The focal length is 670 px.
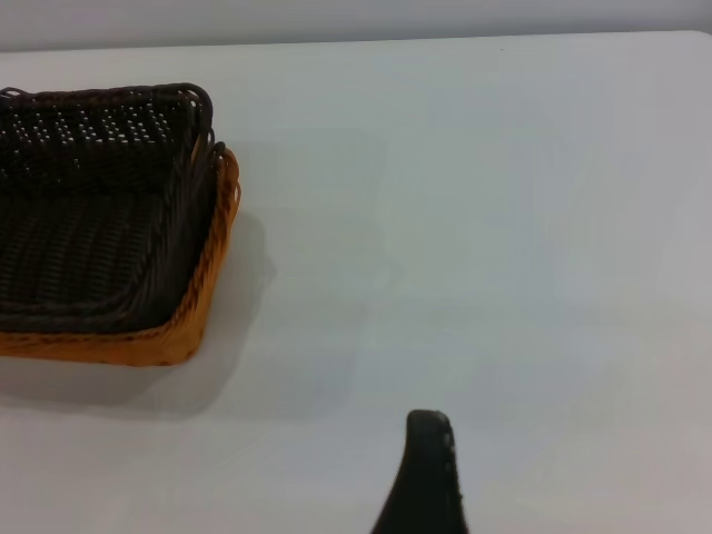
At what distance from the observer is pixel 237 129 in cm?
68.7

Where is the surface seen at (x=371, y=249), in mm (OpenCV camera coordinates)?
(18, -20, 589)

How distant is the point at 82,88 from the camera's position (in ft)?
2.443

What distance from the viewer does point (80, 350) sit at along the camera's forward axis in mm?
502

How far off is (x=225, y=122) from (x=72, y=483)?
37.3 cm

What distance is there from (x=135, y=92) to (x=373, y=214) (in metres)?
0.224

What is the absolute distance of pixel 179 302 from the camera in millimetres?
500

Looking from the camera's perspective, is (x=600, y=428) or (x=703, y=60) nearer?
(x=600, y=428)

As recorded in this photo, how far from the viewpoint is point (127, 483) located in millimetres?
493

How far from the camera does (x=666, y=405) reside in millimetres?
487

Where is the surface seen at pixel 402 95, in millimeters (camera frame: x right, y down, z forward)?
(53, -182, 694)

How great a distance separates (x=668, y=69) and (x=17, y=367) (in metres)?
0.662

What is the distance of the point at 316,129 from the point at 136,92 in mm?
186

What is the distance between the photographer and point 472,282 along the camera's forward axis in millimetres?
560

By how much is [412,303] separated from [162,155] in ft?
0.825

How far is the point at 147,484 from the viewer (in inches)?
19.34

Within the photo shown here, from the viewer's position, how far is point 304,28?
0.774 m

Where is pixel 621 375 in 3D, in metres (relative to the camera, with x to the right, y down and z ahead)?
(0.200, 0.076, 0.503)

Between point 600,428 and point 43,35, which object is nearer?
point 600,428

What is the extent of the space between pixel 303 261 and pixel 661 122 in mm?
361

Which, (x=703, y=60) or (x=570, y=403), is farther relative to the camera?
(x=703, y=60)
